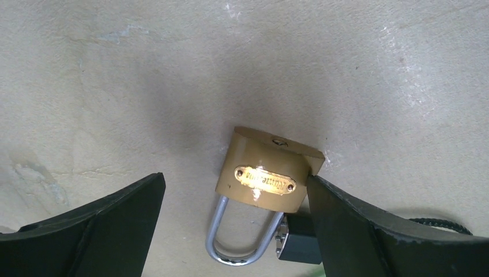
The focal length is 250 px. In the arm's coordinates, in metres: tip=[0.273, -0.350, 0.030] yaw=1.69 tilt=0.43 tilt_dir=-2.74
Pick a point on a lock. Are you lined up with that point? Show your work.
Lock: at (270, 163)
Where the gripper would land: (235, 181)
Offset right in the picture ≈ 0.021 m
Offset up in the picture ≈ 0.015 m
Picture right, in the arm's axes = (cos(yaw), sin(yaw)) = (cos(1.69), sin(1.69)) = (-0.119, 0.993)
Picture up, in the arm's axes = (-sin(yaw), cos(yaw)) = (-0.993, -0.119)
Move = offset right × picture right + offset up × picture up = 0.021 × (-0.119, 0.993) + 0.015 × (-0.993, -0.119) = (-0.017, 0.019) m
Target = tip + move = (0.273, -0.350) + (-0.017, 0.019) = (0.256, -0.331) m
Length of the move = √((-0.017)² + 0.019²) = 0.025 m
Lined up (within 0.02 m)? 0.025 ≥ 0.02, so no
